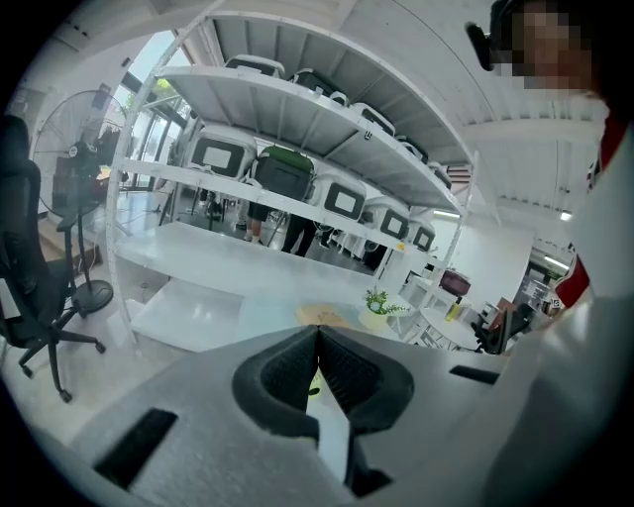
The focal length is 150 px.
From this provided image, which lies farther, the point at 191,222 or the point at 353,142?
the point at 191,222

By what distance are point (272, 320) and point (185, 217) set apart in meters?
3.208

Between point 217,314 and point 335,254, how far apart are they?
11.644 ft

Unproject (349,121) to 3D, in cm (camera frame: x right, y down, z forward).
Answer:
(13.0, -51.3, 46.5)

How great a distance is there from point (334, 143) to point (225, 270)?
90.8 centimetres

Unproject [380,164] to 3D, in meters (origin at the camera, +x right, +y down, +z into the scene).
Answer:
(0.392, -0.527, 0.783)

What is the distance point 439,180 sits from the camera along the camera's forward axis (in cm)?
65.6

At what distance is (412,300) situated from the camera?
1.776 meters

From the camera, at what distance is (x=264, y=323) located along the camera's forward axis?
431 millimetres

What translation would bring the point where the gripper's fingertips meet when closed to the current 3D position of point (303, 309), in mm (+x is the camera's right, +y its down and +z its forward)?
(-51, 148, 390)

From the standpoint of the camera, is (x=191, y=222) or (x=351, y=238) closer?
(x=191, y=222)

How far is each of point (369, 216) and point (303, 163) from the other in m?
0.493

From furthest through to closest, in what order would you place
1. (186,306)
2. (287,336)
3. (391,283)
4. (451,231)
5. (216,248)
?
(451,231) > (391,283) > (216,248) > (186,306) > (287,336)

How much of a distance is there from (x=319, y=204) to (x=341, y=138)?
388 mm

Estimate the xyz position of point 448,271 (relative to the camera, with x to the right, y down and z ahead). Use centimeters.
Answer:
(158.2, 23.9, 143.0)

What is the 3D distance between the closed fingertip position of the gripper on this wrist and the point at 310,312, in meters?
0.417

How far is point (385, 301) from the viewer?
1.915 feet

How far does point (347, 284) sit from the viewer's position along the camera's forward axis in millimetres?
1007

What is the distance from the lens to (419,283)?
157.8 centimetres

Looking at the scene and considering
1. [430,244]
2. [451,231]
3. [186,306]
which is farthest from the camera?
[451,231]

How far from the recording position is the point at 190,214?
254.2cm

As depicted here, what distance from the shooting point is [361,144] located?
25.26 inches

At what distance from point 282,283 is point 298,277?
0.146 m

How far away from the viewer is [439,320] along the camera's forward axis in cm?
80.6

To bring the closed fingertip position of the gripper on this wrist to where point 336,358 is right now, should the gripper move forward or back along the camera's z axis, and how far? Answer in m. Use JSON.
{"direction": "back", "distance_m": 0.029}

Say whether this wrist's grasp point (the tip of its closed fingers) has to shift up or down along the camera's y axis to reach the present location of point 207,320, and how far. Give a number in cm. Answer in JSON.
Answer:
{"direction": "down", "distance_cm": 16.0}

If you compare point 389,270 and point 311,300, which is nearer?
point 311,300
